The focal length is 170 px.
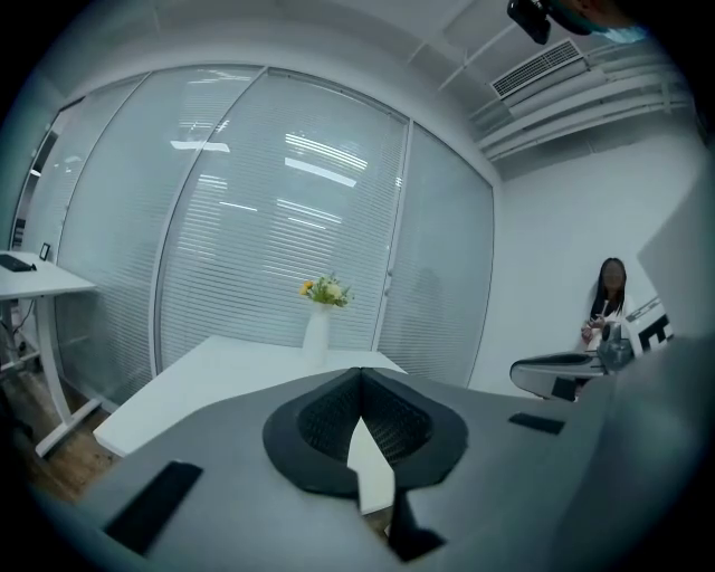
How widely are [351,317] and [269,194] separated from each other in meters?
0.674

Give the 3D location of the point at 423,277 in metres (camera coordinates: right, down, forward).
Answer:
(0.392, -0.050, 0.969)

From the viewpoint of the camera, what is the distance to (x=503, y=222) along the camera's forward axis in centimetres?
137.1

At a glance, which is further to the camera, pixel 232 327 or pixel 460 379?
pixel 460 379

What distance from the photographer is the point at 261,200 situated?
2.050 ft

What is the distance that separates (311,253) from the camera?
2.352 ft

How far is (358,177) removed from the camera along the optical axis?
0.789 metres

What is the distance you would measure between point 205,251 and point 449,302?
1.380m

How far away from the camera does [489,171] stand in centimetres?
134.8

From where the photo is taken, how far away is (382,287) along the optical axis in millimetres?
858

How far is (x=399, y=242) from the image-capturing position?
0.896m

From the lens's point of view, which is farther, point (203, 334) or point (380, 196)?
point (380, 196)

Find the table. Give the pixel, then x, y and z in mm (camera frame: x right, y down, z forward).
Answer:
(213, 374), at (-374, 231, 328)

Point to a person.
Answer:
(610, 296)

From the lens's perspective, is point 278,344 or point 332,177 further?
point 332,177

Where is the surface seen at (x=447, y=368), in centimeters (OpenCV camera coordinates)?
(66.2, 61.3, 109.7)

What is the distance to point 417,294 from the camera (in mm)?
951

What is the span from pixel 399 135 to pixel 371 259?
0.905 meters

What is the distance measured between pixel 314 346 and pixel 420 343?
698 mm
